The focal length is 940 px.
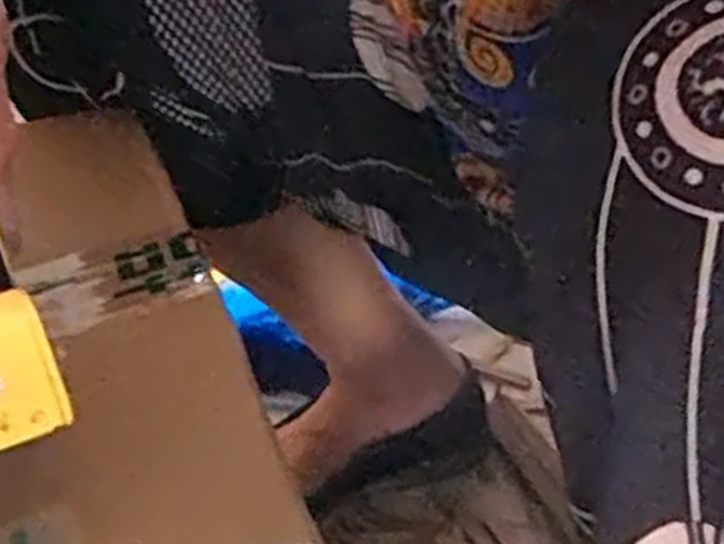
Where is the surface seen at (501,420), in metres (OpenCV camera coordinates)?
(0.096, 0.104, 0.668)

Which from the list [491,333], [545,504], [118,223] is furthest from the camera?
[491,333]

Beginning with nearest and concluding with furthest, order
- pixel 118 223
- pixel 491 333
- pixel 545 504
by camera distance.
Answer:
pixel 118 223
pixel 545 504
pixel 491 333

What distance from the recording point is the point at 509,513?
2.053ft

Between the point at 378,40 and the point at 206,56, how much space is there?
8.2cm

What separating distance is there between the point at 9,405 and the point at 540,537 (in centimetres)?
47.0

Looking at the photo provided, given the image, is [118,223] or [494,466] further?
[494,466]

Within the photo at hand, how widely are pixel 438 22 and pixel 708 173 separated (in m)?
0.176

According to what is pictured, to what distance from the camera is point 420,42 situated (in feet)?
1.090

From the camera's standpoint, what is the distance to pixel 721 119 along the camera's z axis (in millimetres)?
154

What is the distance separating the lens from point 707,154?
0.155 metres

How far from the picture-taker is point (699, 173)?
156 millimetres

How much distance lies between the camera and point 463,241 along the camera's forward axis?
476 mm

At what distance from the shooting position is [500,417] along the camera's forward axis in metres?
0.668

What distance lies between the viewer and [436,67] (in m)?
0.332

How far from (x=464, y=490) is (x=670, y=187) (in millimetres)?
506

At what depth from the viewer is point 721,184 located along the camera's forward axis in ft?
0.505

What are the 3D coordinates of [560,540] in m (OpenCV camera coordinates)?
(0.124, 0.170, 0.603)

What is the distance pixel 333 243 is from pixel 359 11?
14.8 centimetres

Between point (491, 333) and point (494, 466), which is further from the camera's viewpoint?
point (491, 333)

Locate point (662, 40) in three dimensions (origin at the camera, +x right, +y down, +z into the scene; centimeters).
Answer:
(4.8, -3.7, 16.7)

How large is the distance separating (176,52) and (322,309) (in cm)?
19.3
